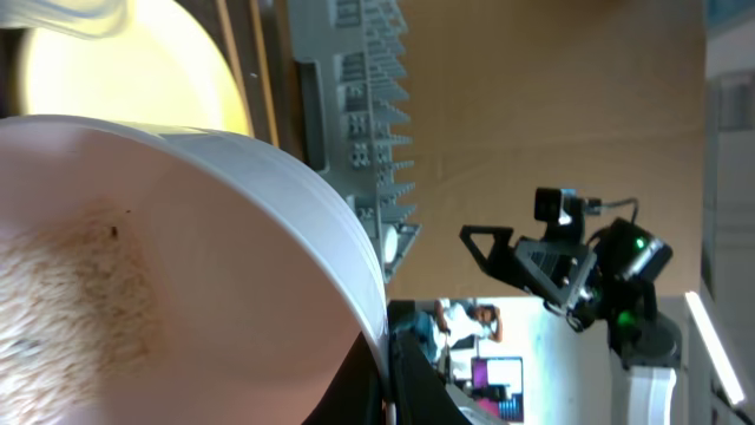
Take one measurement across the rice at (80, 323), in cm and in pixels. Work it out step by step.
Physical span ~ 6.0 cm
Endpoints: (80, 211), (80, 403)
Span in the image = 403 - 211 = 192 px
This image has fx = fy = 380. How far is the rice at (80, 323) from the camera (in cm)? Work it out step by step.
Depth = focal length * physical span / span in the image = 380 * 6.0 / 192 = 11.9 cm
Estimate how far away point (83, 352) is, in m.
0.12
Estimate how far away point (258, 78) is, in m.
0.42
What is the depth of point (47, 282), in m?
0.12
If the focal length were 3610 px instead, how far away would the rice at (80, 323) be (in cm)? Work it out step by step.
Depth = focal length * physical span / span in the image = 3610 * 6.0 / 192 = 112.8 cm
